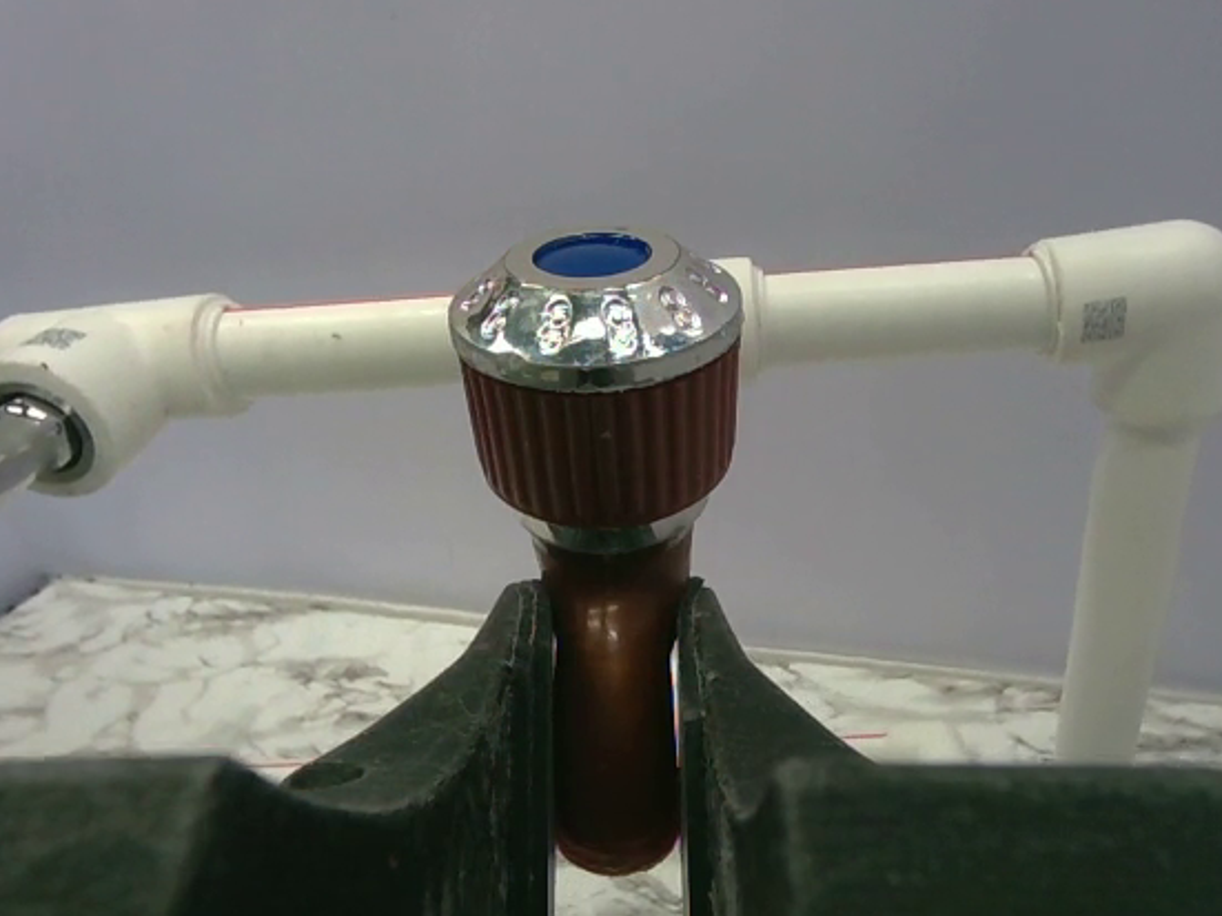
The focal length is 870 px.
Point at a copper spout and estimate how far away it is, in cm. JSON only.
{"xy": [615, 602], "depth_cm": 12.4}
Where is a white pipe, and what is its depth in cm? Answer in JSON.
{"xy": [1143, 466], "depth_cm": 23.5}
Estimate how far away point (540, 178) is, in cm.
56.2
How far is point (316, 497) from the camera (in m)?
0.77
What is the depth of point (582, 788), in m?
0.13
